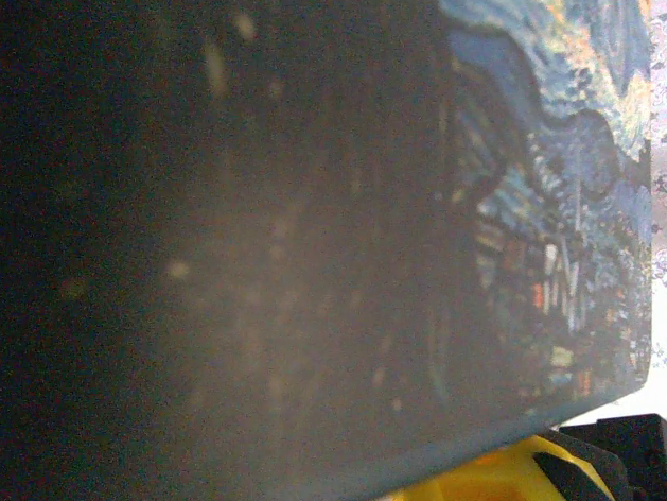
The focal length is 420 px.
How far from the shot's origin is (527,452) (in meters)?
0.063

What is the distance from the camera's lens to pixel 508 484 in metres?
0.057

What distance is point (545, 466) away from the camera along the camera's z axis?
5.8 centimetres

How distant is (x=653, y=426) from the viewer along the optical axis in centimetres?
15.0
